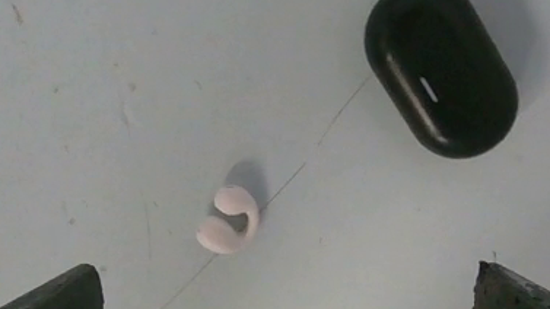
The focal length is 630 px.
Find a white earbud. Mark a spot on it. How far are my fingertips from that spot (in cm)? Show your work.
Where the fingertips would meet: pixel (287, 276), depth ≈ 14.9 cm
White earbud: pixel (222, 238), depth ≈ 25.3 cm
Ahead = object depth − fingertip depth = 25.3 − 14.9 = 10.4 cm
Right of the fingertips ≈ -2.7 cm
Down from the fingertips ≈ -0.3 cm
Straight-line distance = √(ahead² + right² + down²) = √(10.4² + (-2.7)² + (-0.3)²) = 10.7 cm
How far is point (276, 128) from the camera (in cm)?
24.7
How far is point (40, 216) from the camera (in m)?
0.265
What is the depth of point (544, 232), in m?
0.257
